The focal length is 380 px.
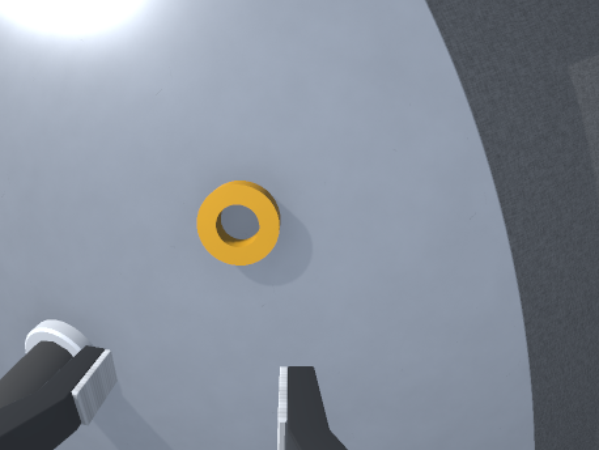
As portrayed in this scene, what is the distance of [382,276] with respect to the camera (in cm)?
30.0

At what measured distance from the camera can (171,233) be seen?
28.9 cm

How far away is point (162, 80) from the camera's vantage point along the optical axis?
0.843 ft

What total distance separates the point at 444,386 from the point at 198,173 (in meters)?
0.305

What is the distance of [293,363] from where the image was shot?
1.057 ft

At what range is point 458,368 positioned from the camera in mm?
328

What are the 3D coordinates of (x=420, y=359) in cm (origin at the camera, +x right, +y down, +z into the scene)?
(11.3, 12.6, 32.4)

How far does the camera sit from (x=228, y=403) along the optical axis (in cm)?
33.6

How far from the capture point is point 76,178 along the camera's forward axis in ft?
0.906

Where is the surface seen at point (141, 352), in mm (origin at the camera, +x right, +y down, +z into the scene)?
(-149, 122, 321)

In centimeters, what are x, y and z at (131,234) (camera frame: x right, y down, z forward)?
(-13.9, 0.9, 28.9)

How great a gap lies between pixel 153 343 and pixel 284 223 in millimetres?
169

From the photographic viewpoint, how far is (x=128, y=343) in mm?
318

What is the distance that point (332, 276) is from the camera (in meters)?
0.300
